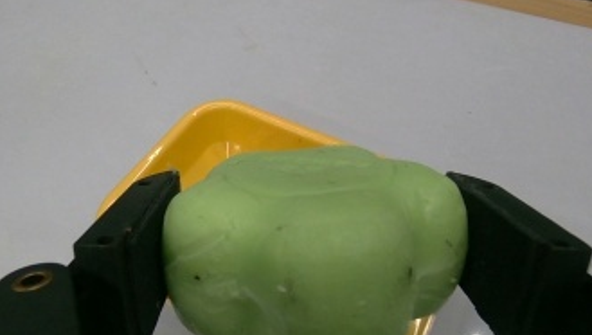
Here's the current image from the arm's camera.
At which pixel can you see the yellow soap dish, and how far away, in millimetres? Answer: (202, 137), 190 millimeters
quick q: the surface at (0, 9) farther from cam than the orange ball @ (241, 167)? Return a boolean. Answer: I don't see any orange ball in this image.
